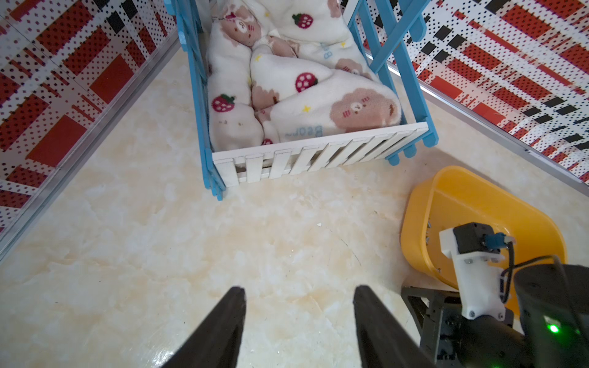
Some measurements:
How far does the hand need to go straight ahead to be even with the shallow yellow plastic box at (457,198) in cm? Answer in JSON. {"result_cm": 25.2}
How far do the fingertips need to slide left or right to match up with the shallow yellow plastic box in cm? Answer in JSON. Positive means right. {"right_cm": 28.4}
